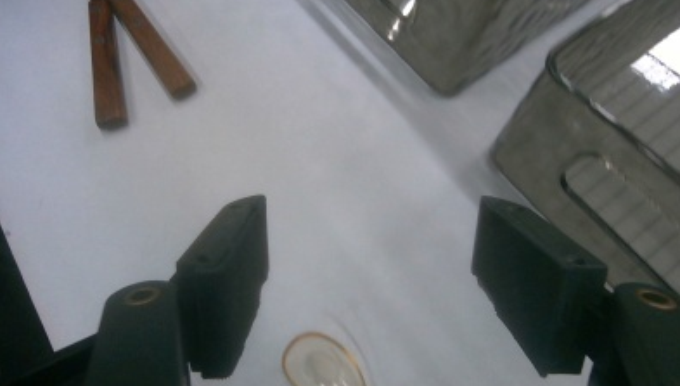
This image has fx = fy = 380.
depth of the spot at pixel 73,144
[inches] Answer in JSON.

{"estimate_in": 8.8}

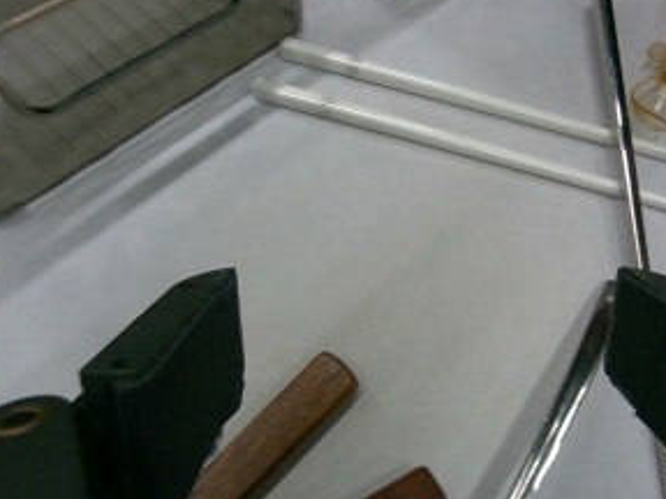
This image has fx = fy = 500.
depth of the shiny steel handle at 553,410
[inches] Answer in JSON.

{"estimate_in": 6.2}

